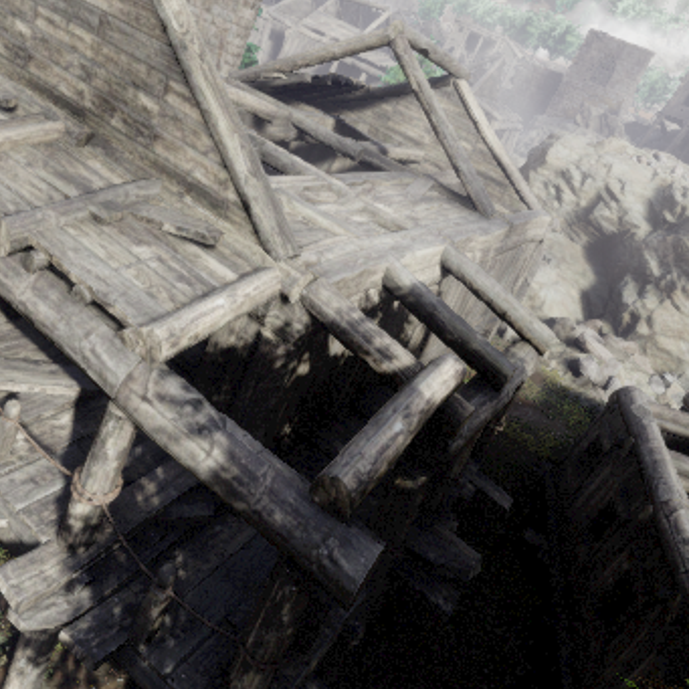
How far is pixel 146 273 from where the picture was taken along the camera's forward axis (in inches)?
281

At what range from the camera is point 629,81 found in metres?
61.0

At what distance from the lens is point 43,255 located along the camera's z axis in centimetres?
684

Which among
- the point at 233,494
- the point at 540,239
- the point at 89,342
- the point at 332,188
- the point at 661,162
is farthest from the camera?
the point at 661,162

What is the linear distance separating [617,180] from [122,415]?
26525 millimetres

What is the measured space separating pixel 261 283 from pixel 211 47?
15212 millimetres

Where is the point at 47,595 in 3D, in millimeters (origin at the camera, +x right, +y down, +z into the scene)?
(-3074, 2547, 6665)

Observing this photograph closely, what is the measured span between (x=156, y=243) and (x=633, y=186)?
82.0 feet

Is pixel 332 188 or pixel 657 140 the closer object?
pixel 332 188

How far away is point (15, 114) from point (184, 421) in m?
5.98

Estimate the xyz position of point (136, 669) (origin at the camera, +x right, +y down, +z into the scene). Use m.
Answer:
(-2.11, 3.22, 6.67)

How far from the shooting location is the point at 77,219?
24.4 feet

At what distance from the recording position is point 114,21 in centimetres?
832

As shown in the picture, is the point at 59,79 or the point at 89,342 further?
the point at 59,79

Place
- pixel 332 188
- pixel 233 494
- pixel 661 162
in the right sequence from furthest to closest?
pixel 661 162 → pixel 332 188 → pixel 233 494

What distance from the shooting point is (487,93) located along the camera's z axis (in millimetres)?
46553

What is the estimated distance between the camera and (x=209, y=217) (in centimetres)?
823

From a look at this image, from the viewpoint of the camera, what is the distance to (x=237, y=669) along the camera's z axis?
246 inches

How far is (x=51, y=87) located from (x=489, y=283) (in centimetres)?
789

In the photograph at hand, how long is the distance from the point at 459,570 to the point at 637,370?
54.2 ft

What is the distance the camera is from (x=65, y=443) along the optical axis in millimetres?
8199

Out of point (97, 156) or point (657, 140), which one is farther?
point (657, 140)

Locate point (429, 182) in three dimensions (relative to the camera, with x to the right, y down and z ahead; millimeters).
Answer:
(1980, -3925, 15451)
